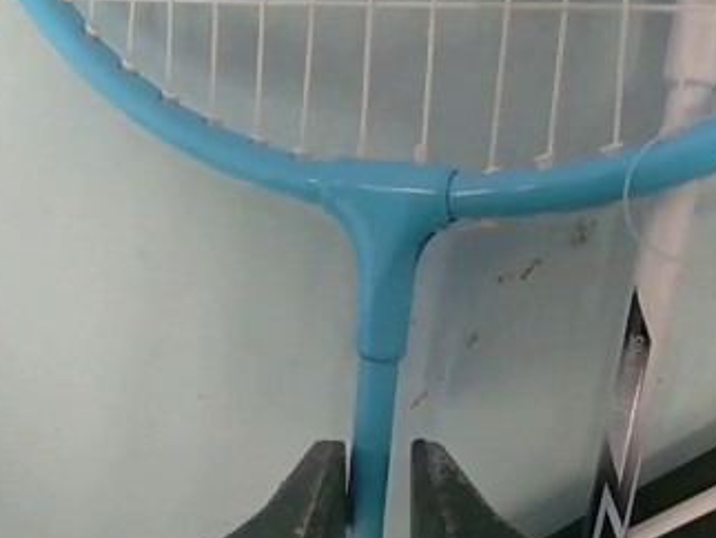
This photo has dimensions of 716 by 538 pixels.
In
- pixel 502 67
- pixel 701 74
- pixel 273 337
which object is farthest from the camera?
pixel 273 337

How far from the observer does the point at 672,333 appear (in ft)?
0.47

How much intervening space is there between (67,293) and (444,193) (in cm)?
9.1

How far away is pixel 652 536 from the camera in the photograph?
0.457ft

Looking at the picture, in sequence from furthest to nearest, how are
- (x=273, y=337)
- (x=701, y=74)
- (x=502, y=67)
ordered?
(x=273, y=337) > (x=502, y=67) > (x=701, y=74)

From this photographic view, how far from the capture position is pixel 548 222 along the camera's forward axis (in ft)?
0.49

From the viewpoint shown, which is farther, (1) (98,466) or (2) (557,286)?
(1) (98,466)

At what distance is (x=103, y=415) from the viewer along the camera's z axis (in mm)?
181

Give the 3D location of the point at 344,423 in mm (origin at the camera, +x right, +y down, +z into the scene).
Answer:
(-2, 30, 164)

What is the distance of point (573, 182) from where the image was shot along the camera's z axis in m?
0.12

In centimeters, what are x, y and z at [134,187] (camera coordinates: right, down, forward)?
(-4.4, -1.6, 17.3)

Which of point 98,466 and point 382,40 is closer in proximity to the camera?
point 382,40

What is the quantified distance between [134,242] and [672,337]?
0.338ft

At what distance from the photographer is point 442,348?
0.514ft

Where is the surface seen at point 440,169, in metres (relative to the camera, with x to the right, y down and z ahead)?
(0.012, -0.014, 0.129)

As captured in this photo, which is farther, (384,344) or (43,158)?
(43,158)

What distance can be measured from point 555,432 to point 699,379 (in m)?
0.03

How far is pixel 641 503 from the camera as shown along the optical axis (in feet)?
0.47

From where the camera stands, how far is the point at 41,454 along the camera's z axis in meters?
0.19

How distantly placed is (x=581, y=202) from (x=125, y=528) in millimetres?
121

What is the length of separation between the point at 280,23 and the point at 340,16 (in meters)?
0.01

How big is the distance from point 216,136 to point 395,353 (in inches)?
1.78

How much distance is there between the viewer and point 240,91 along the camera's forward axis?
164 mm
